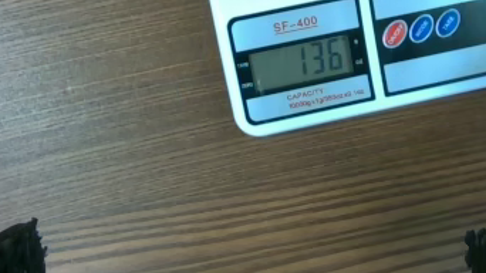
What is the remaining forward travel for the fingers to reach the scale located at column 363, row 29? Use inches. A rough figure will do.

Around 6 in.

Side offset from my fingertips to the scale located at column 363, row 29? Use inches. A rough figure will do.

2 in to the right.

